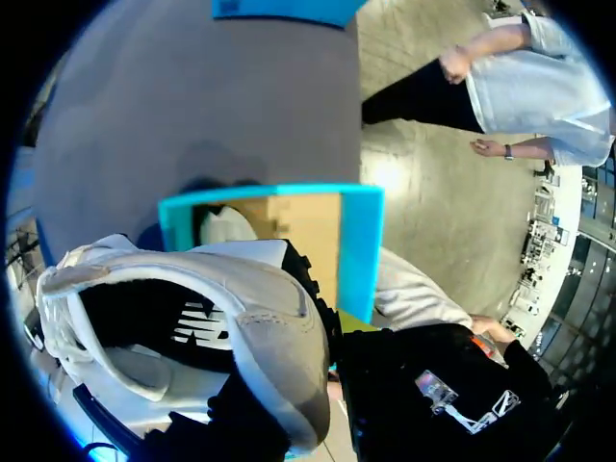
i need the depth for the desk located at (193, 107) 0.255 metres.
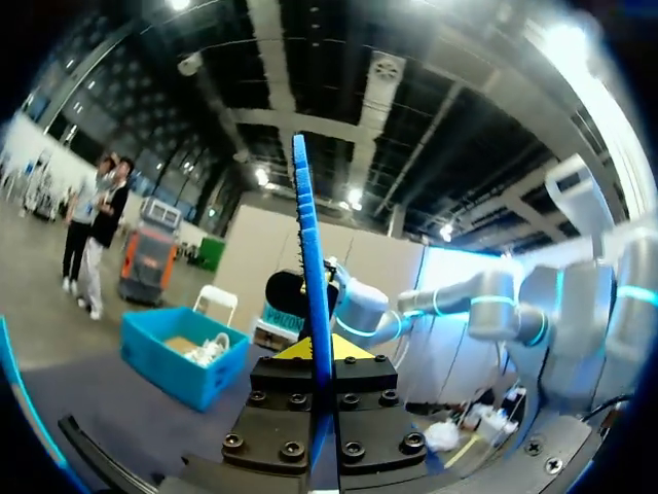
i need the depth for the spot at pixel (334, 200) 7.606 metres.
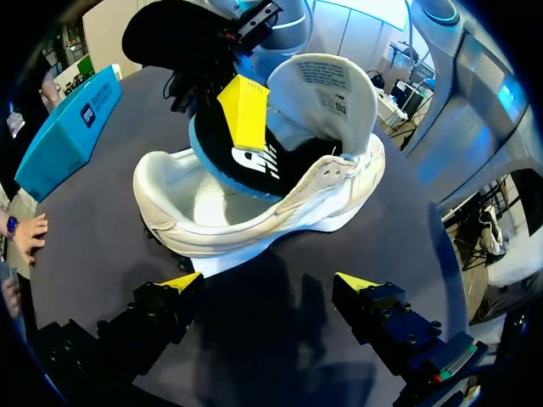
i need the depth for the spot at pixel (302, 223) 0.136 metres.
